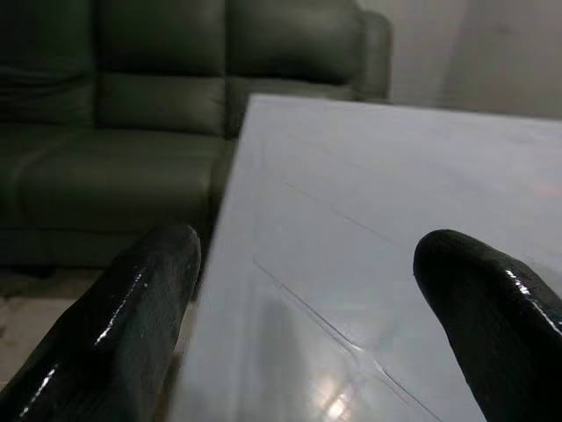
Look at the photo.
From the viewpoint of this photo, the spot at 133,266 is 2.8 inches away.
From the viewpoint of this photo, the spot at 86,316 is 2.4 inches away.
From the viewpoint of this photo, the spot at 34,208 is 37.4 inches away.
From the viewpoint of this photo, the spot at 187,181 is 38.7 inches away.
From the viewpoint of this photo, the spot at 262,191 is 14.4 inches away.
